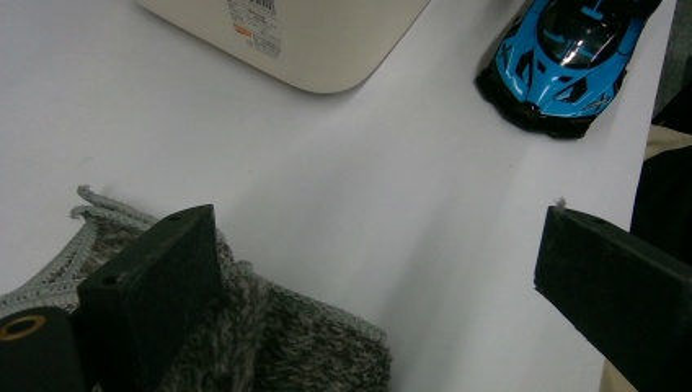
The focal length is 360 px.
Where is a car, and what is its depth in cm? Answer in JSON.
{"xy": [549, 80], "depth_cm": 19.0}
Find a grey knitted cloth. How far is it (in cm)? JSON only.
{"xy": [275, 342], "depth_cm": 12.1}
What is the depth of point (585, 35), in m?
0.19
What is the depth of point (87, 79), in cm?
19.6
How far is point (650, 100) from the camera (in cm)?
21.4
